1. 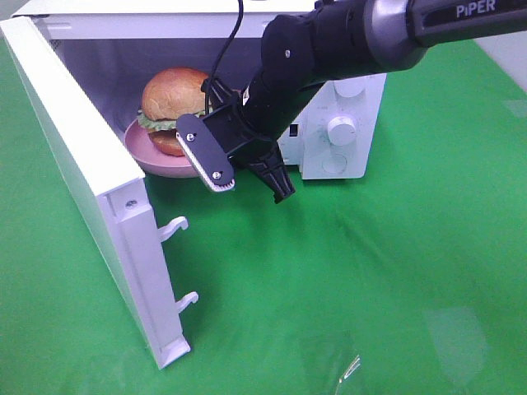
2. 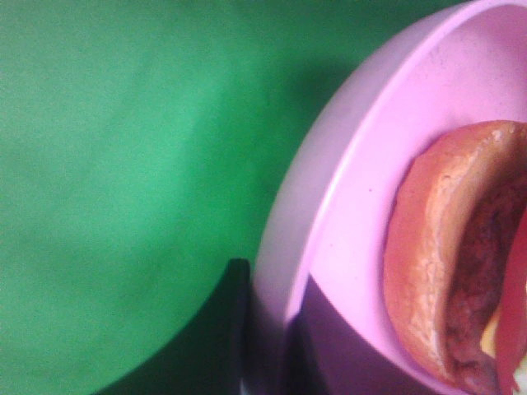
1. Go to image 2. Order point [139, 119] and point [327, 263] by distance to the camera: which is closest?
point [327, 263]
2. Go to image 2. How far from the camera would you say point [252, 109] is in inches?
8.0
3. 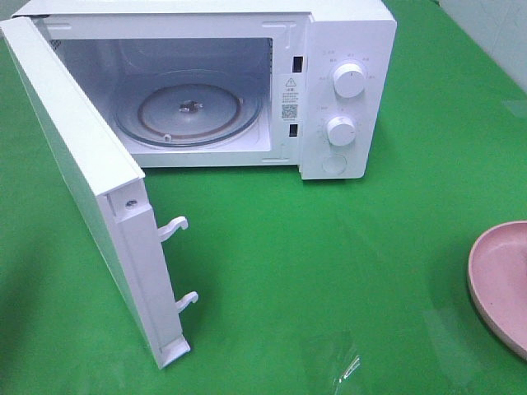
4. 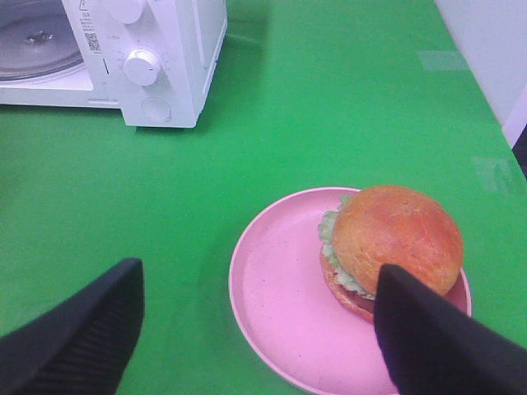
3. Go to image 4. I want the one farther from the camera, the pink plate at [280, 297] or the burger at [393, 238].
pink plate
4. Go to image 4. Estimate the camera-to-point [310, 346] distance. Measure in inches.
13.8
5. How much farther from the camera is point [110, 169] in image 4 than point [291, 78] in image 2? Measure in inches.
11.7
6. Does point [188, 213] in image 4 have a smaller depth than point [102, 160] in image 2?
No
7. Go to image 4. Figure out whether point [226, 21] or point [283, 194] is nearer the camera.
point [283, 194]
